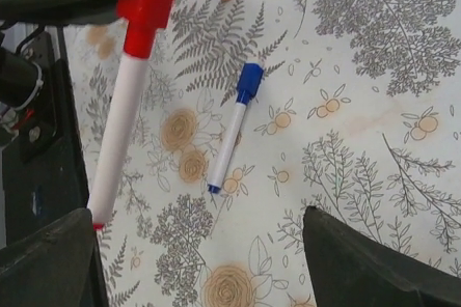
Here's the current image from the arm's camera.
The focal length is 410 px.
### Figure out whether the blue-capped pen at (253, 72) lies left or right of the hand.
The blue-capped pen lies to the gripper's right.

### How much further along its pointing direction must the tool tip go to reach the level of the blue-capped pen? Round it.
For the fingertips to be even with the blue-capped pen, the arm must advance 17 cm.

